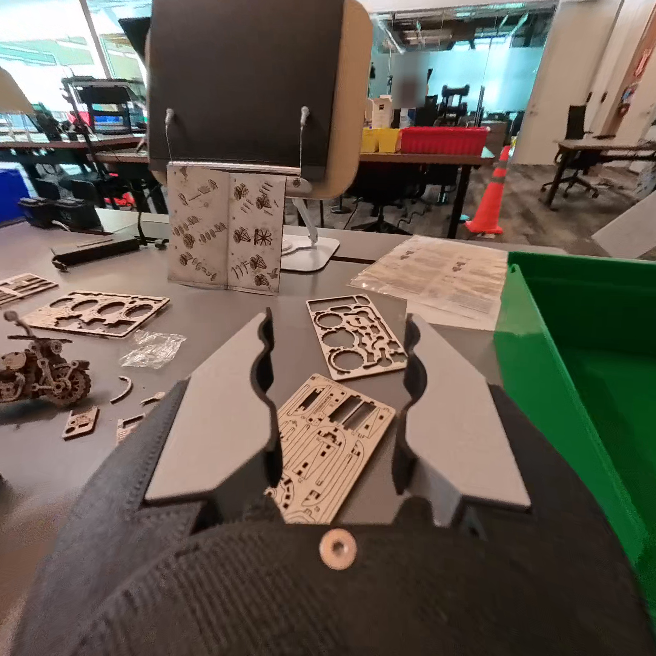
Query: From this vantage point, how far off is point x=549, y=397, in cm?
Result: 18.0 cm
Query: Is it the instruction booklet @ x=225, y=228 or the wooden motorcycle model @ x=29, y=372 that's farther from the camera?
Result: the instruction booklet
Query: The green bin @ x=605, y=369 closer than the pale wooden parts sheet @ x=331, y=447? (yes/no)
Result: no
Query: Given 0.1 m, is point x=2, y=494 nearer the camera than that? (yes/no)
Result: no
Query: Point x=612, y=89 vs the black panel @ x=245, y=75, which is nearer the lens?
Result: the black panel @ x=245, y=75
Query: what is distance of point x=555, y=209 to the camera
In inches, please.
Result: 138.4 in
